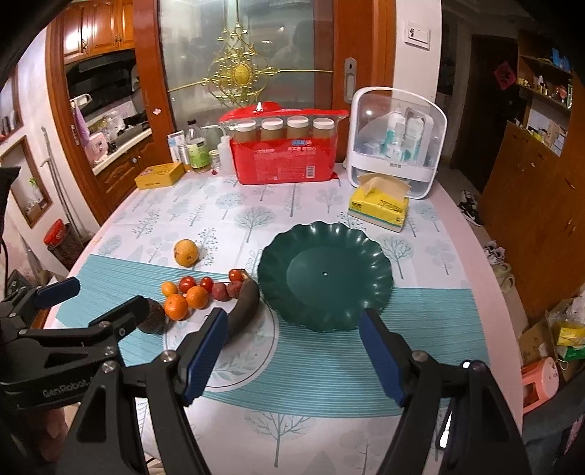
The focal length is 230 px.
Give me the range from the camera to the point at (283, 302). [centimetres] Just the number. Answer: 34.2
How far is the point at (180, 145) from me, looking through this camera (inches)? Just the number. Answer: 25.4
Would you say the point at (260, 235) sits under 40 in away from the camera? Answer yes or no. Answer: yes
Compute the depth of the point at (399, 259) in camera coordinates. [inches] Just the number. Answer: 16.3
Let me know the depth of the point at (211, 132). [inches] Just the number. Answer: 24.3
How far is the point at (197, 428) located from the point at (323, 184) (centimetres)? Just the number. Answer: 62.2
